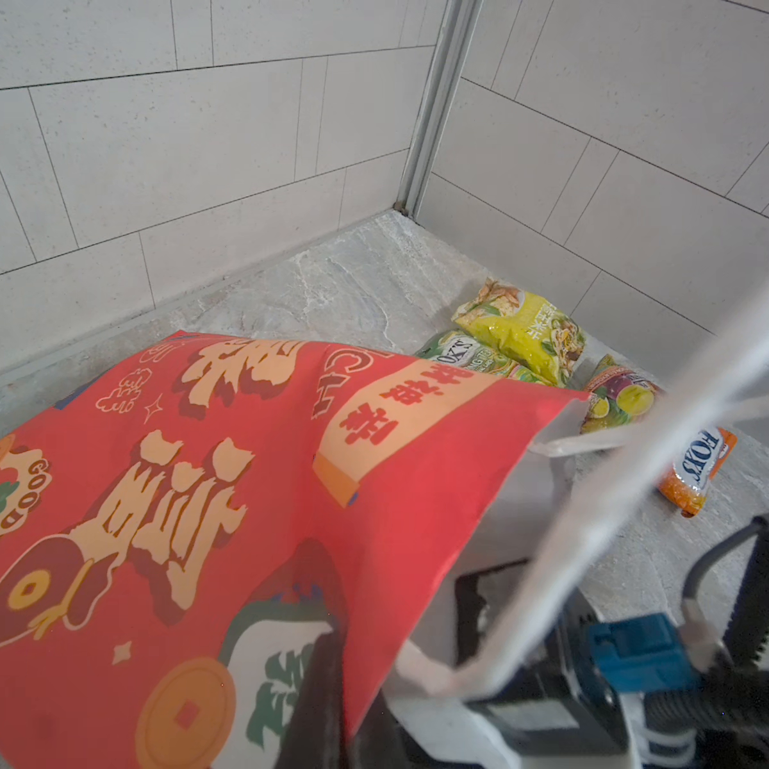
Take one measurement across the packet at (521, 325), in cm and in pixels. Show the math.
Real size ≈ 14.0 cm
Opposite edges: (476, 297), (576, 361)
Size in the image = √((576 - 476)² + (361 - 297)²) = 119 px
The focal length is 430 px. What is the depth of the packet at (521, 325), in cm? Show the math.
Distance = focal length × real size / size in the image = 430 × 14.0 / 119 = 50.6 cm
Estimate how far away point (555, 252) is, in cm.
66.0
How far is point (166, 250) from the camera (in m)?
0.471
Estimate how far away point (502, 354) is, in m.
0.496
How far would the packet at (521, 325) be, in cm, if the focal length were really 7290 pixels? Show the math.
Distance = focal length × real size / size in the image = 7290 × 14.0 / 119 = 857.6 cm
